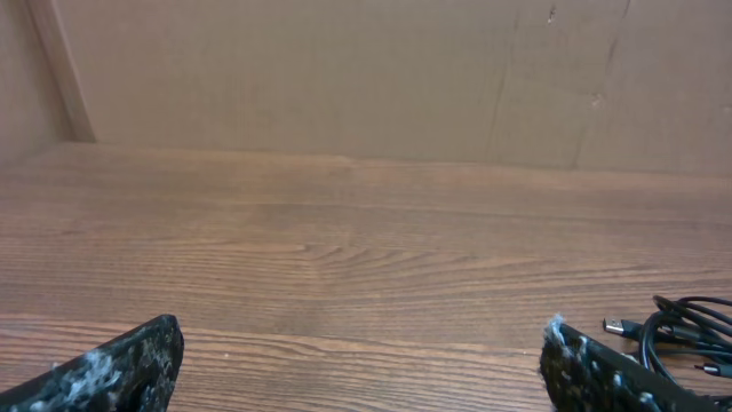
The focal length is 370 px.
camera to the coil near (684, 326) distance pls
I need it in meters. 0.278
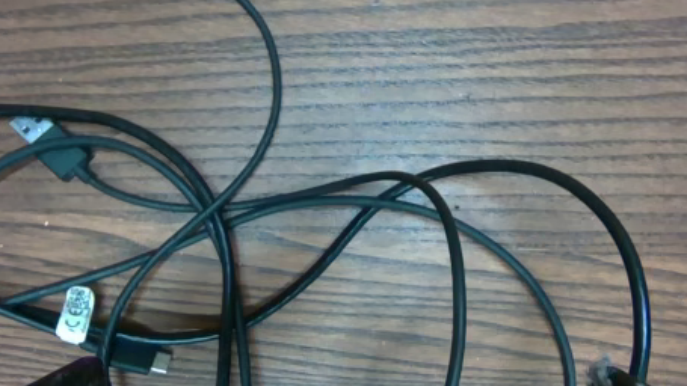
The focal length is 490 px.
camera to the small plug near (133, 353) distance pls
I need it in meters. 0.192
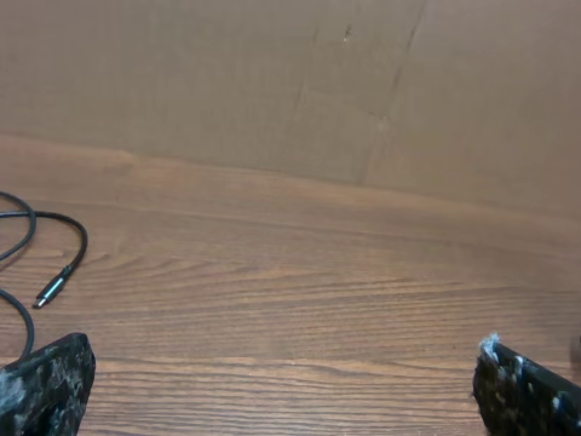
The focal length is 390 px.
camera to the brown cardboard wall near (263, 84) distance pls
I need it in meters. 0.573
